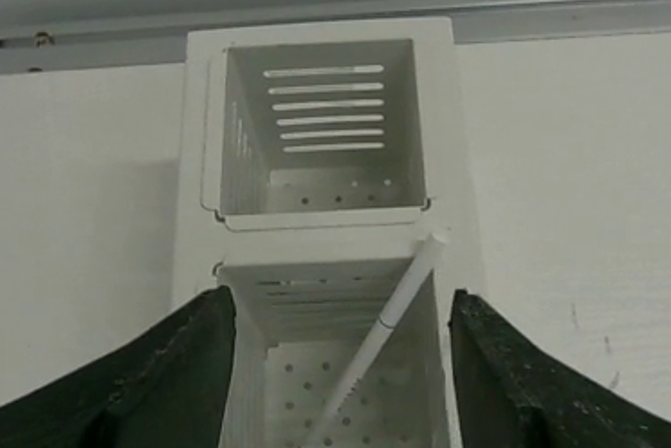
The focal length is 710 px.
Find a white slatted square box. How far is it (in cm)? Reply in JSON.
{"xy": [323, 147], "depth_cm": 35.4}
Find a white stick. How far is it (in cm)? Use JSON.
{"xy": [428, 255], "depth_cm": 23.7}
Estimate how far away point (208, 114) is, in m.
0.267
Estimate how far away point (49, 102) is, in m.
0.432
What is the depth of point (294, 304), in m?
0.282
